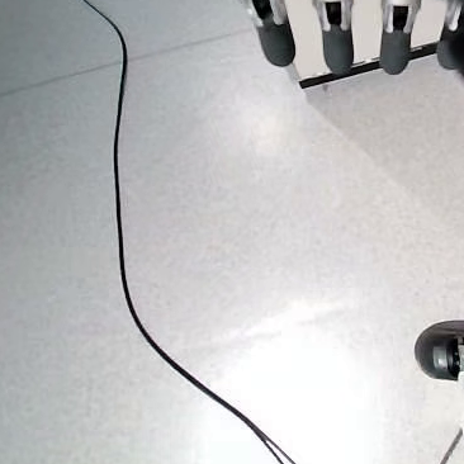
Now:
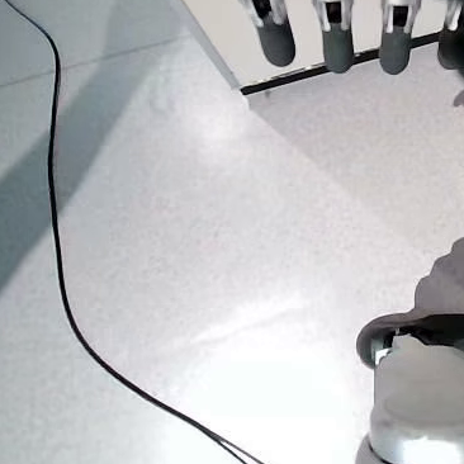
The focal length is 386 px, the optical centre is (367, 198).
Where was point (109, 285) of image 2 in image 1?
[168, 273]
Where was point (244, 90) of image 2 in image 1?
[302, 83]
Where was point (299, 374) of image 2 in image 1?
[354, 375]
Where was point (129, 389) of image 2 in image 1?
[184, 378]
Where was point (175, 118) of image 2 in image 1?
[235, 110]
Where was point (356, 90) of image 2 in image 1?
[416, 85]
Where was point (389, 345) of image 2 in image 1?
[454, 354]
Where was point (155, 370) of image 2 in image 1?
[209, 361]
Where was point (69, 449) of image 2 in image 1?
[123, 434]
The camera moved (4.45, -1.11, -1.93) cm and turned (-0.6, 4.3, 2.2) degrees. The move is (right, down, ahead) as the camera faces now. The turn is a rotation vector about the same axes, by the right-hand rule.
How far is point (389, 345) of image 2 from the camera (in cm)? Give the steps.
Same point in image 1: (454, 354)
Lens distortion: small
With the camera's turn undone = (454, 354) rotated by (0.6, -4.3, -2.2) degrees = (429, 344)
Shift in x = 429 - 389 = 40 px
Pixels from centre = 429 - 367 = 62 px
Depth = (focal length · move right - pixels from centre · move ahead) / shift = (386 · 4.45 - 62 · (-1.93)) / 40 = (1717.7 - (-119.66)) / 40 = 1837.36 / 40 = 45.9 cm
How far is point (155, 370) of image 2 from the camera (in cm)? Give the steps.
Same point in image 1: (209, 361)
Lens distortion: small
With the camera's turn undone = (209, 361) rotated by (0.6, -4.3, -2.2) degrees = (181, 368)
Shift in x = 181 - 155 = 26 px
Pixels from centre = 181 - 367 = -186 px
Depth = (focal length · move right - pixels from centre · move ahead) / shift = (386 · 4.45 - (-186) · (-1.93)) / 26 = (1717.7 - 358.98) / 26 = 1358.72 / 26 = 52.3 cm
